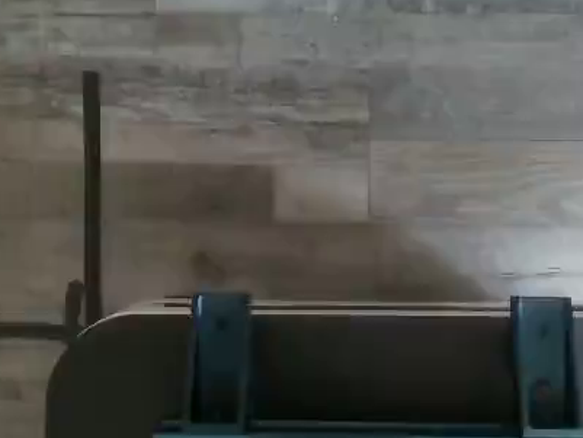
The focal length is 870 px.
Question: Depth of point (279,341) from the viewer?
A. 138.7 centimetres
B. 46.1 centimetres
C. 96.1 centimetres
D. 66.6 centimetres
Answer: D. 66.6 centimetres

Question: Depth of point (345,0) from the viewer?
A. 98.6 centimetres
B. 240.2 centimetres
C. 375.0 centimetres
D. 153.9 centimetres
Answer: A. 98.6 centimetres

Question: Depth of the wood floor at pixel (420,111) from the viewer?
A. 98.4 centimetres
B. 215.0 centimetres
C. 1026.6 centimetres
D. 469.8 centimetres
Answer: A. 98.4 centimetres

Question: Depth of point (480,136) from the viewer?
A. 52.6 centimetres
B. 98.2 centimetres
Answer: B. 98.2 centimetres

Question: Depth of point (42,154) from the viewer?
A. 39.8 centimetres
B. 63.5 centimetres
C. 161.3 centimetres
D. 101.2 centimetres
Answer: D. 101.2 centimetres

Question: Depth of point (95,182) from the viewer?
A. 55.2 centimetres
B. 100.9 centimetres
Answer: B. 100.9 centimetres

